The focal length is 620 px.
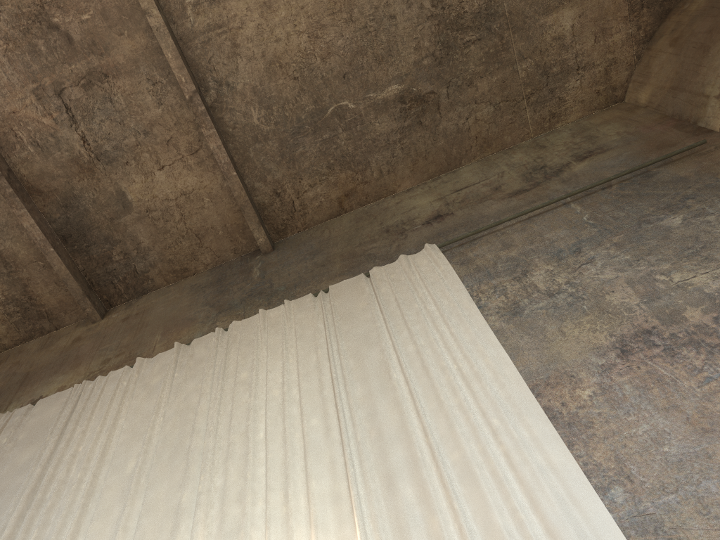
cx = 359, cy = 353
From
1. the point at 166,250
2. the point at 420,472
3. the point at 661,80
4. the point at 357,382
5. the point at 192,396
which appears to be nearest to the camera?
the point at 420,472

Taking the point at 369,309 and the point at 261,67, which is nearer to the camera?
the point at 369,309

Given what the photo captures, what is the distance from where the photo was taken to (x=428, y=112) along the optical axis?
989 centimetres

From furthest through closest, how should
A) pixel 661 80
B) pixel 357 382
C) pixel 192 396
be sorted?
pixel 661 80 → pixel 192 396 → pixel 357 382

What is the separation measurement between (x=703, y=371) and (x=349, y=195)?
690 centimetres

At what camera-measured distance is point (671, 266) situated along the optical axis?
19.8 ft

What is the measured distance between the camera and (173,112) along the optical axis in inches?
371

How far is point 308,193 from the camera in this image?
1031 centimetres

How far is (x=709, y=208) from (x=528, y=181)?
2820 mm

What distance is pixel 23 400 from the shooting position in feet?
29.6

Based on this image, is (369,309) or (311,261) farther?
(311,261)

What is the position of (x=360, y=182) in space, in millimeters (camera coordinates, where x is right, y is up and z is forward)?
(6, 2860, 10330)

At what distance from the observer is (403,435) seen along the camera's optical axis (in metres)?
5.16

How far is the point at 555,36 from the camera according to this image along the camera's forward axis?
9551 millimetres

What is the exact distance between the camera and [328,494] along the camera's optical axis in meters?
4.94

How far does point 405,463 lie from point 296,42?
7.06 metres

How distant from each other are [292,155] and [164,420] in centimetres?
521

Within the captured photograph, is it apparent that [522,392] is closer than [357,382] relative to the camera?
Yes

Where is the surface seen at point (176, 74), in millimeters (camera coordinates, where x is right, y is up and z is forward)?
(-2630, 3986, 8839)

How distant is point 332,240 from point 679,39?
19.4ft

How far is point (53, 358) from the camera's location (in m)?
9.96

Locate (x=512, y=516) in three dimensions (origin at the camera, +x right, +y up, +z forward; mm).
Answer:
(1019, -1091, 4137)

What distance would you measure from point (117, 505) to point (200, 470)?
0.89 metres
